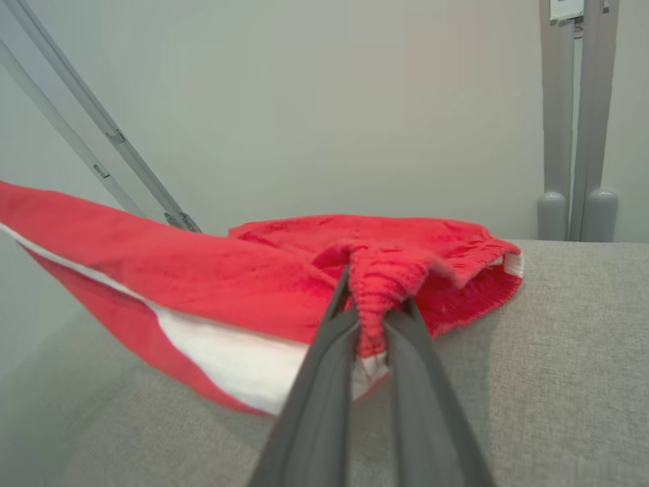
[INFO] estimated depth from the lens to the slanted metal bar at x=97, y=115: 0.864 m
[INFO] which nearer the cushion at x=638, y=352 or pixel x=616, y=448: pixel x=616, y=448
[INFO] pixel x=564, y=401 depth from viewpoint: 0.163 m
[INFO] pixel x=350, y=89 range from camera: 0.527 m
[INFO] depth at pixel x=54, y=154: 0.793 m
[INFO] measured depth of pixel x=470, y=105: 0.453 m
